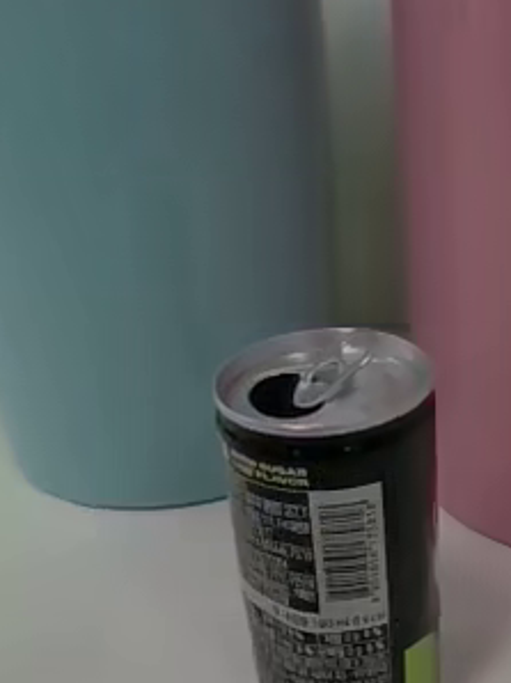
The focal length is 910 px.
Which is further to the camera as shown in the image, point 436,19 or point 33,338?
point 33,338

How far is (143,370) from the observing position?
330mm

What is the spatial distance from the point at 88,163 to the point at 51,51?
33mm

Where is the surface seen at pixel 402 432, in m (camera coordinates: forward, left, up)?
(0.191, -0.031, -0.019)

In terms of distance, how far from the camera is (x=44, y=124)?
11.69 inches

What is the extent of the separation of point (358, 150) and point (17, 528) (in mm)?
247

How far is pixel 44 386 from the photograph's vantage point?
34.5 cm

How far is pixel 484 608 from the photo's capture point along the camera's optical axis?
0.275 meters

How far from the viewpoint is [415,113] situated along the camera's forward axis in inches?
11.08

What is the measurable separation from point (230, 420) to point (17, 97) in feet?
0.485

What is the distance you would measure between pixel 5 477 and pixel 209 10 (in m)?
0.207

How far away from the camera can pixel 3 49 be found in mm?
289

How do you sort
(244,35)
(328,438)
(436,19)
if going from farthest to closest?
(244,35) → (436,19) → (328,438)

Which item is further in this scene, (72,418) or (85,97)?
(72,418)

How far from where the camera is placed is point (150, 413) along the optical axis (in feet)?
1.105

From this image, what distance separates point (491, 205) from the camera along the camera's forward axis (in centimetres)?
26.3

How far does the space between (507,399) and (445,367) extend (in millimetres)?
27

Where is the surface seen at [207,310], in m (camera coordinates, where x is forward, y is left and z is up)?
(0.326, 0.016, 0.010)

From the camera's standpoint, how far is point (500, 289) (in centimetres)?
27.1

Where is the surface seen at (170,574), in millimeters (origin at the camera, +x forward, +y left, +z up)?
(313, 30, -82)

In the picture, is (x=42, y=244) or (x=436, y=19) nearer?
(x=436, y=19)

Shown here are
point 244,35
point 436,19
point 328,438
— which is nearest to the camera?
point 328,438

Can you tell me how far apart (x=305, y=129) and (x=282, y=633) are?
18.8 cm
